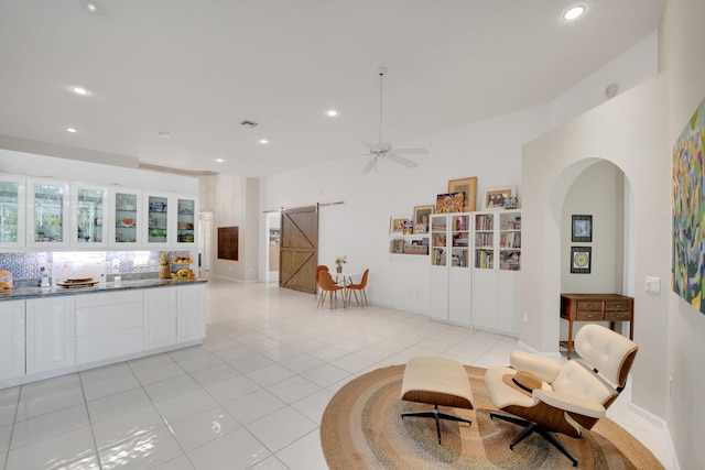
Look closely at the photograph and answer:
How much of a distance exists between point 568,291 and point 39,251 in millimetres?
6795

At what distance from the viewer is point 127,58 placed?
3311 millimetres

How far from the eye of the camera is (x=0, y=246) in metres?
3.22

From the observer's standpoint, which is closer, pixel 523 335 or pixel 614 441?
pixel 614 441

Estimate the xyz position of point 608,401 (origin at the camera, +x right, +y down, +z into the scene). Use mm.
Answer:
(1703, 1106, 1969)

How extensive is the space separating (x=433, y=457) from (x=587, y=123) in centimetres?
357

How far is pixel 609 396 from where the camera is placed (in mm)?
1962

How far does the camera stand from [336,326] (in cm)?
520

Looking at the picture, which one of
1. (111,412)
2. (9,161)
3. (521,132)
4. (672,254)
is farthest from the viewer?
(521,132)

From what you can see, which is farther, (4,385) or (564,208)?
(564,208)

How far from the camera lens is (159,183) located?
4.32 metres

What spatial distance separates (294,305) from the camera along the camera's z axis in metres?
6.78

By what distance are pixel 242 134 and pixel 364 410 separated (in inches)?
207

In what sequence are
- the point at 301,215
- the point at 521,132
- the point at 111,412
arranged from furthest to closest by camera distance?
the point at 301,215 → the point at 521,132 → the point at 111,412

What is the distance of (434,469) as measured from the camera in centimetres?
196

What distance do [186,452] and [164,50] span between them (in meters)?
3.77

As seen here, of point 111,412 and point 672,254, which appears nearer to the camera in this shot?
point 672,254

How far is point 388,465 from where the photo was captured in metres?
1.98

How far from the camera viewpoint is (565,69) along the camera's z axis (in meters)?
3.58

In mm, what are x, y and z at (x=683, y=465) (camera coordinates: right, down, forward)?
(2053, 1428, 1837)

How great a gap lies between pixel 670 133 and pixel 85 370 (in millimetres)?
6151

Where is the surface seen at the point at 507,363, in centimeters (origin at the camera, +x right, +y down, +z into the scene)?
(189, 158, 362)

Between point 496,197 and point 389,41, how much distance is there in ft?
10.0
